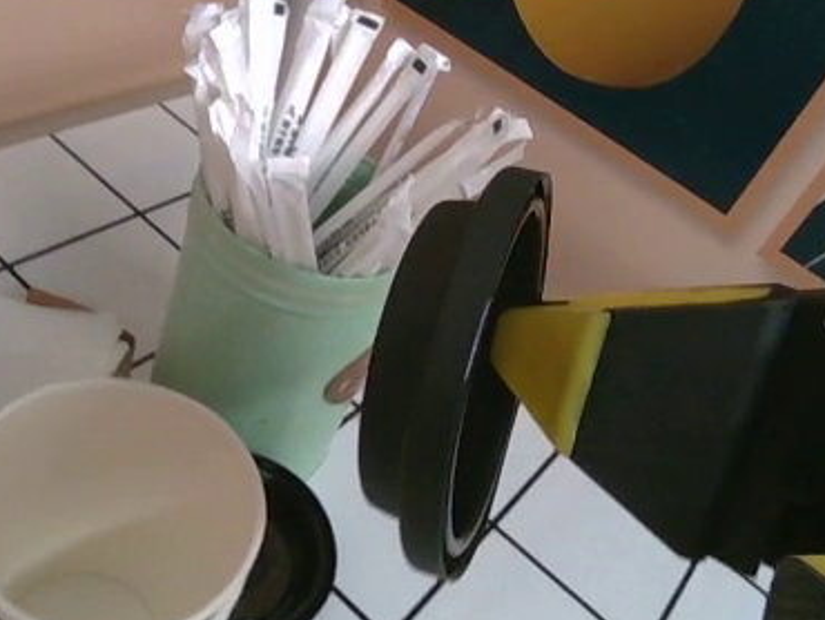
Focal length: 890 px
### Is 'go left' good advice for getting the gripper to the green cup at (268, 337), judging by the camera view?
yes

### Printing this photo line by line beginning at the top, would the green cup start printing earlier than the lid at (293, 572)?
yes

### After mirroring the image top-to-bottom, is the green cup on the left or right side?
left

